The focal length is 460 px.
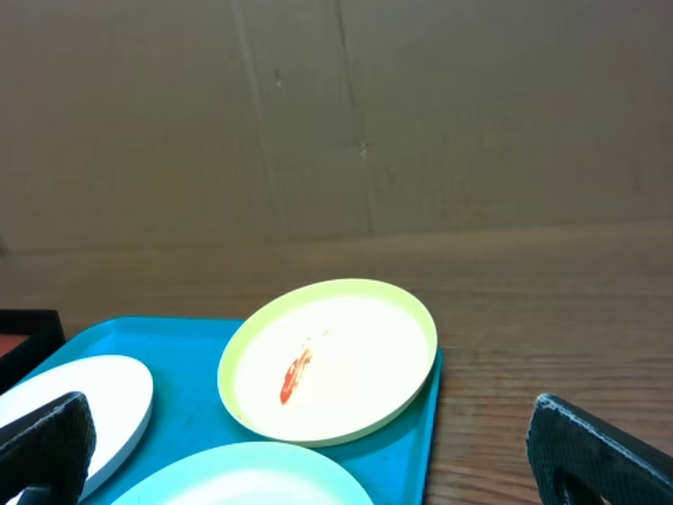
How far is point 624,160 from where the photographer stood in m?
0.537

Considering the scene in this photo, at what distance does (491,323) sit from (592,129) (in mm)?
275

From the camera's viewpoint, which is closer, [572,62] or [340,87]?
[572,62]

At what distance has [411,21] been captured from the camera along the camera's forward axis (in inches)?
21.09

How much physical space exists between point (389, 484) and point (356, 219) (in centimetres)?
42.5

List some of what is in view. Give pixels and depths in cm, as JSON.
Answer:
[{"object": "yellow-green plate", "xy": [334, 357], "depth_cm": 39.9}, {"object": "mint-blue plate", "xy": [250, 476], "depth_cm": 30.0}, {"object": "white plate", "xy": [119, 400], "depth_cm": 40.0}]

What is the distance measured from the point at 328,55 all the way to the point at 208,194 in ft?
0.954

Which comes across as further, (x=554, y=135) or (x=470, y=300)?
(x=554, y=135)

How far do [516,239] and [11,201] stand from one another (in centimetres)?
93.1

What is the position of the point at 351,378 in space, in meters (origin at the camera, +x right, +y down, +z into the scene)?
(0.011, 0.102, 0.374)

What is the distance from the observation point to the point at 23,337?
0.545 metres

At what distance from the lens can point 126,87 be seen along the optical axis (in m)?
0.685

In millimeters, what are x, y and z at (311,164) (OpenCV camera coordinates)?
(-36, -125, 650)

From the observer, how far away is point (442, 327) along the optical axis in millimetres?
432

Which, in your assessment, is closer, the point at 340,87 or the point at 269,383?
the point at 269,383

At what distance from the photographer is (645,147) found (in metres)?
0.524

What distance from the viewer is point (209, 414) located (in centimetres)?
37.3

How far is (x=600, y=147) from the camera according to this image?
1.762 feet
